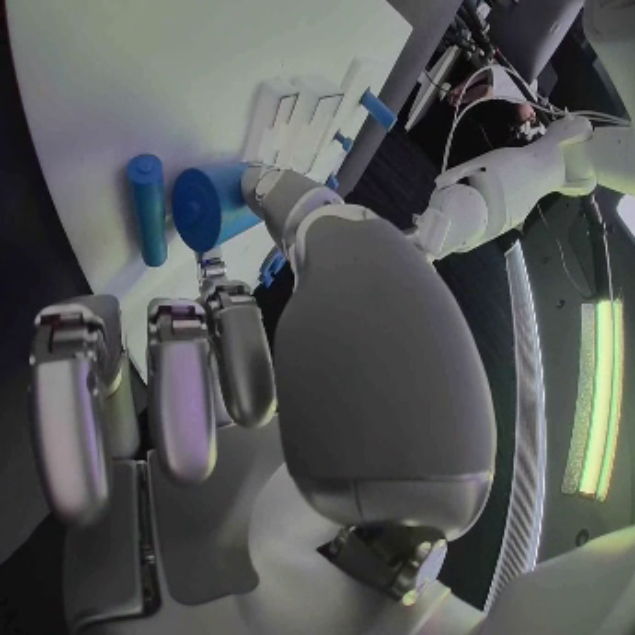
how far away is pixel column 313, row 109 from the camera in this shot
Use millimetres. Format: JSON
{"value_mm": 135}
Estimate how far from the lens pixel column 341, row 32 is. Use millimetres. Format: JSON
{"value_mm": 126}
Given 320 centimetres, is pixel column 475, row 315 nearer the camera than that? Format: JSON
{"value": true}
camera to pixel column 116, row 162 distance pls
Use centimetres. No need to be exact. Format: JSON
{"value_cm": 6}
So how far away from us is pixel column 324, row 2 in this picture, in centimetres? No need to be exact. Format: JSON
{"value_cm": 9}
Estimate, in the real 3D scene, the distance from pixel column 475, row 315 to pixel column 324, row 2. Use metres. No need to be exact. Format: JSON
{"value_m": 2.08}
